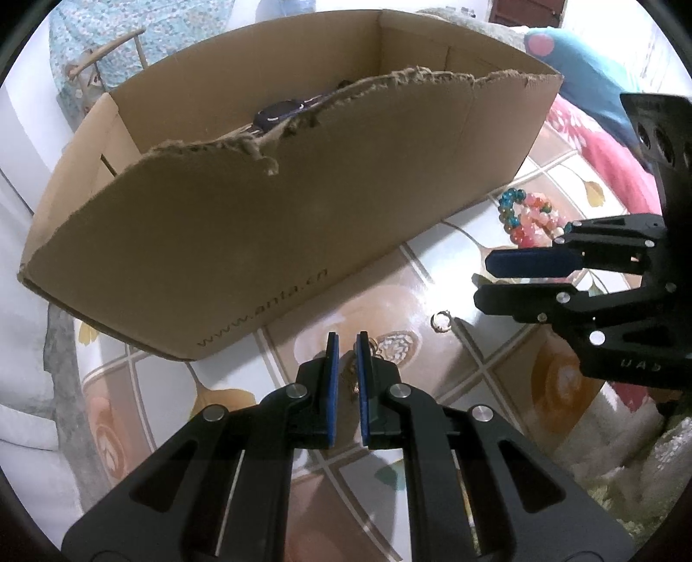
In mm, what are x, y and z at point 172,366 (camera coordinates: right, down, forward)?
(-107, 55, 128)

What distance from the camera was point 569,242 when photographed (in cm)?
11.4

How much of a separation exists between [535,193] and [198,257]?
26.3 cm

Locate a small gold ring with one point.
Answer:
[441, 321]

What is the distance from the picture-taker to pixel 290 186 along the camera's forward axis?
0.237 feet

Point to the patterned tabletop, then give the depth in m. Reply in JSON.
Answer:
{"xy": [360, 490], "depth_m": 0.101}

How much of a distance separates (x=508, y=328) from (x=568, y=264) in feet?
0.177

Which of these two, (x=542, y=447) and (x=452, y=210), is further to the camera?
(x=452, y=210)

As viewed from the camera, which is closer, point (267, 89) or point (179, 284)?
point (179, 284)

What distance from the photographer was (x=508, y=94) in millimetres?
89

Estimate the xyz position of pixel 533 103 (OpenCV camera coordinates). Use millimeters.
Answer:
(115, -107, 109)

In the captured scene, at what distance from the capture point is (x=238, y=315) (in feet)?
0.378

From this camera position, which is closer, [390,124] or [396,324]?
[390,124]

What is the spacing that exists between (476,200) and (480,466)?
0.187m

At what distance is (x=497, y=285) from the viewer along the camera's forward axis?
123 mm

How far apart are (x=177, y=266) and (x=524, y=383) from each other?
17.8 centimetres

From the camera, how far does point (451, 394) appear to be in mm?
124

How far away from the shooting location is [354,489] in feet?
0.332

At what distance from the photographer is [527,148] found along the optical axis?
162mm

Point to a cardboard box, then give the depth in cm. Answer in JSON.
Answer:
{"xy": [260, 242], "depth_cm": 8.5}

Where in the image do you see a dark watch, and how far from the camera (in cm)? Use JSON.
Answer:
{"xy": [277, 113], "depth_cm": 21.8}
